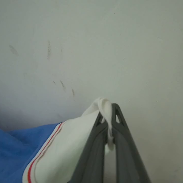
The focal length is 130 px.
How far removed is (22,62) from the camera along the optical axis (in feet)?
0.723

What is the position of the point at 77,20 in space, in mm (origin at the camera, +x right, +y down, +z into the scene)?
(-18, -92, 166)

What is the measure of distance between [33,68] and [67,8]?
0.355 ft

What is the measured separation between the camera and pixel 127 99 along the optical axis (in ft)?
0.655

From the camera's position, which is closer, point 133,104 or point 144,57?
point 144,57

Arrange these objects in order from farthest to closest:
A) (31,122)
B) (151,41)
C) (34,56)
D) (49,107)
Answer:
1. (31,122)
2. (49,107)
3. (34,56)
4. (151,41)

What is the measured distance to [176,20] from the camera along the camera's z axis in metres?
0.132

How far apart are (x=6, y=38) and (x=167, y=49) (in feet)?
0.769

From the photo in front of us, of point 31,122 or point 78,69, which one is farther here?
point 31,122

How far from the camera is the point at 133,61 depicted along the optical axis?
16.8 centimetres

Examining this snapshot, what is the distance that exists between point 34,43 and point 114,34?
119 mm

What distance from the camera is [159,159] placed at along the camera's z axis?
0.248 meters

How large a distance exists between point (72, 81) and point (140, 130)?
0.486ft

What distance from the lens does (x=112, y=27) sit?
0.157 meters

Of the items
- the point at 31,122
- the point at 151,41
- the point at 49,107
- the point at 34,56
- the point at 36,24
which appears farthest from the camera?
the point at 31,122

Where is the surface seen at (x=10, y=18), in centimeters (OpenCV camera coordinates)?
(-11.4, -10.3, 19.0)

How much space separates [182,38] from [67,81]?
0.175m

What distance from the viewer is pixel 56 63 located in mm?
204

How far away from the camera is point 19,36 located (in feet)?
0.656

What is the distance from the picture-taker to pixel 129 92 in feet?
0.630

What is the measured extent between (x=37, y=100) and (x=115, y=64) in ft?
0.533

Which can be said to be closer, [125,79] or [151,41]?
[151,41]

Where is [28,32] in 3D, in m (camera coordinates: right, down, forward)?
(-0.089, -0.085, 0.192)
